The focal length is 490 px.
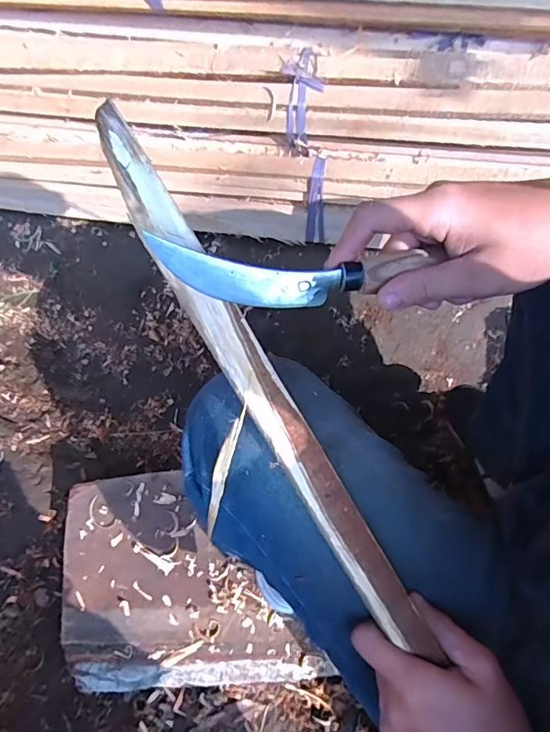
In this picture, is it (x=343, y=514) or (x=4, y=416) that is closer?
(x=343, y=514)

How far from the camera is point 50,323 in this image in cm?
107.4

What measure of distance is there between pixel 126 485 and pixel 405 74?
753mm

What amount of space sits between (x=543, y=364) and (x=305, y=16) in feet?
1.93

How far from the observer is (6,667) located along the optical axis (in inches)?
30.54

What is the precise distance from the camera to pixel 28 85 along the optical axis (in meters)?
0.82

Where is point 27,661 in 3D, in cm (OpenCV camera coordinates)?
(-41.5, 49.6, 78.4)

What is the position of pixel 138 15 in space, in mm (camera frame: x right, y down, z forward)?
(-220, -561, 772)

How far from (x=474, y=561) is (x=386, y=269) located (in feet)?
0.76

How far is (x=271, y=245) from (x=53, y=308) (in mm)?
516

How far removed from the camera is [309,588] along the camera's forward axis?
1.112 feet

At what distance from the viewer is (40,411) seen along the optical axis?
1010 millimetres

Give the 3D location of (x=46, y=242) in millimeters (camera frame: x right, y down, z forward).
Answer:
(-504, -272, 1043)

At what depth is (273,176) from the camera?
0.80 metres

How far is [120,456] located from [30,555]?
0.775 ft

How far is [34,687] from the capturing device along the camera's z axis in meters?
0.77

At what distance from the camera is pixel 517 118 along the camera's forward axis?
687 millimetres

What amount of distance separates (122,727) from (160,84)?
3.321ft

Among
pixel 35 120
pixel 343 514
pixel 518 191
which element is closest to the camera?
pixel 518 191

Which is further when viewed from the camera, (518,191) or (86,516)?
(86,516)

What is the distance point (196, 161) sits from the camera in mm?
813

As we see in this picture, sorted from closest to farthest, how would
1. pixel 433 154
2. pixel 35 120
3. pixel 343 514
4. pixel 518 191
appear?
1. pixel 518 191
2. pixel 343 514
3. pixel 433 154
4. pixel 35 120

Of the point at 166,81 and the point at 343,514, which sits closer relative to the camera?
the point at 343,514
